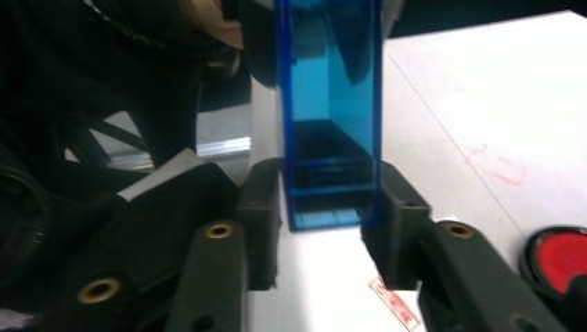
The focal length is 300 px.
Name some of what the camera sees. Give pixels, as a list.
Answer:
- blue stamp (330, 109)

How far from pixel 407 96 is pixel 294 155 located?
313 millimetres

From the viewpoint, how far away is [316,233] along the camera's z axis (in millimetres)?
236

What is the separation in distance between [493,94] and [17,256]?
436 mm

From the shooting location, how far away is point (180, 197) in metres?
0.29

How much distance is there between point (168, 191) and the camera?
0.30 metres

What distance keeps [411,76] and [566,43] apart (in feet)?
0.70

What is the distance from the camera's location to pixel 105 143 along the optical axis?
4.403ft

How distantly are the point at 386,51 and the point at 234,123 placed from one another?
3.701 feet

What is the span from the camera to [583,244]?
0.19m

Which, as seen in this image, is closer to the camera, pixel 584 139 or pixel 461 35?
pixel 584 139

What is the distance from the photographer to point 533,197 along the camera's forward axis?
0.760ft

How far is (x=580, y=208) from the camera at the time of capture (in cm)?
22.1

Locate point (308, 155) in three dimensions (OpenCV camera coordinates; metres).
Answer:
(0.004, -0.003, 0.077)

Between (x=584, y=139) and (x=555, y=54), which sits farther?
(x=555, y=54)

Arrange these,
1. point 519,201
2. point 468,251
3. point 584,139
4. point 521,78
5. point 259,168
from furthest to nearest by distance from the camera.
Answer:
point 521,78 → point 584,139 → point 519,201 → point 259,168 → point 468,251

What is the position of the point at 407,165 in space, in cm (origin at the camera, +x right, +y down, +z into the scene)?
(10.4, 0.0, 27.1)

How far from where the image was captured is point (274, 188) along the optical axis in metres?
0.09
